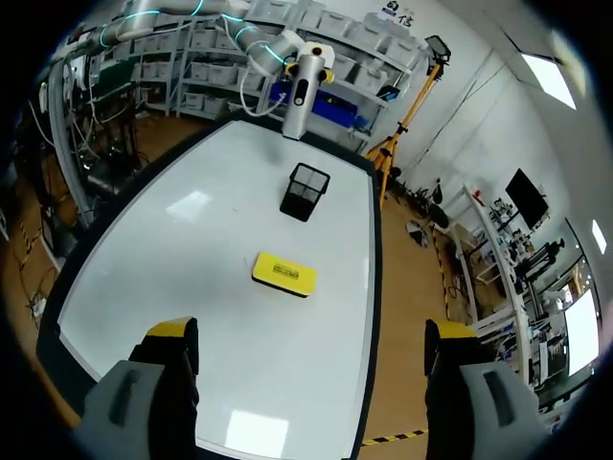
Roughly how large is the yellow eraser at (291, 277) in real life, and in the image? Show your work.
Actual span ≈ 11.0 cm
Opposite edges: (254, 265), (314, 285)
Apparent span = √((314 − 254)² + (285 − 265)²) = 63 px
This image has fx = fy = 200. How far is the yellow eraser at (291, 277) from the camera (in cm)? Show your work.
Distance from the camera = focal length × actual span / apparent span = 200 × 11.0 / 63 = 34.9 cm
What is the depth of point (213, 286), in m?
0.31
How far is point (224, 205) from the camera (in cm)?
41.3
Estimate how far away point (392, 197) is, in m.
2.36
